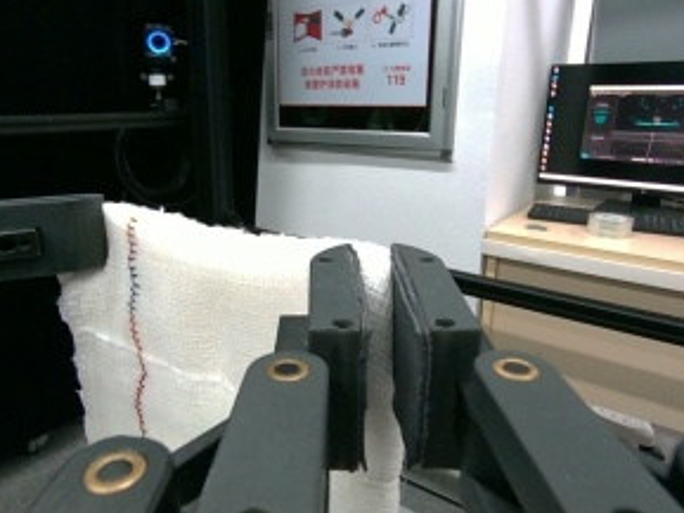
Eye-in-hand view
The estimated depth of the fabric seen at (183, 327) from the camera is 0.6 feet.
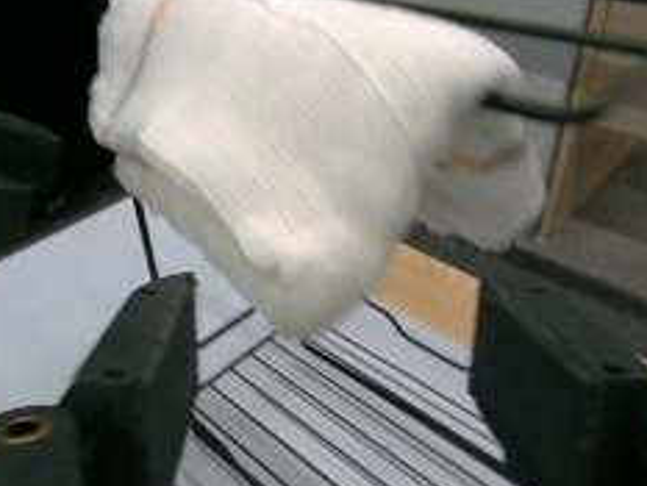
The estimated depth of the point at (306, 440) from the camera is 1.2 feet.
